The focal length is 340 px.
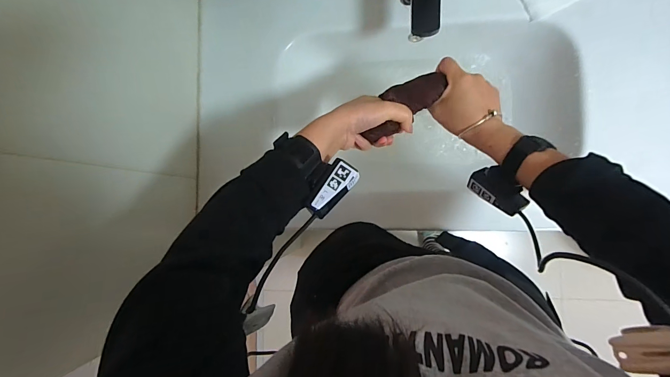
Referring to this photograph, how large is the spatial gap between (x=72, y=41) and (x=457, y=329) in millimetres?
496

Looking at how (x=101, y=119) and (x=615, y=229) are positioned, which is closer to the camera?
(x=615, y=229)

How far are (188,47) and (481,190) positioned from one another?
1.719 feet

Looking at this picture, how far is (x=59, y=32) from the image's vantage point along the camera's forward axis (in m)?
0.376

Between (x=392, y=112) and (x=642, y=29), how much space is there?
1.481ft

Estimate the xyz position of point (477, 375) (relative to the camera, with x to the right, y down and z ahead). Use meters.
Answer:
(0.086, 0.113, 0.205)

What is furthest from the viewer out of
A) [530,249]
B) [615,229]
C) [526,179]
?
[530,249]

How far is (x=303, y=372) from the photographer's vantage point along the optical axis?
8.12 inches

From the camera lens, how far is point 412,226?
58.8cm

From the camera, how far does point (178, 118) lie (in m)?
0.555

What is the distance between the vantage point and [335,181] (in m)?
0.383

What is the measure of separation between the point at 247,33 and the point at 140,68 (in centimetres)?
20.5

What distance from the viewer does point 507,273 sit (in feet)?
1.867

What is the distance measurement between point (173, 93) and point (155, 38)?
8.1 cm

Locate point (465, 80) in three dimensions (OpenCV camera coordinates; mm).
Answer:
(164, -136, 429)

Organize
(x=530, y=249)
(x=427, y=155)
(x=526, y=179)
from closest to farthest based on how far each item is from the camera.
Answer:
(x=526, y=179) → (x=530, y=249) → (x=427, y=155)

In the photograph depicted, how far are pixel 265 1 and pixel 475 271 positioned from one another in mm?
560

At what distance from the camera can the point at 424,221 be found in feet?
1.898

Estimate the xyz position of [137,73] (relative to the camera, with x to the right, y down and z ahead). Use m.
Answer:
(-0.280, -0.162, 0.481)

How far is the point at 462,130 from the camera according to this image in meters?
0.435

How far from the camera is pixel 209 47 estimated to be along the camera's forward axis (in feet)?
1.992

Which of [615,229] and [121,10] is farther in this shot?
[121,10]

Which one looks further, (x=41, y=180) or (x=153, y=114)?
(x=153, y=114)
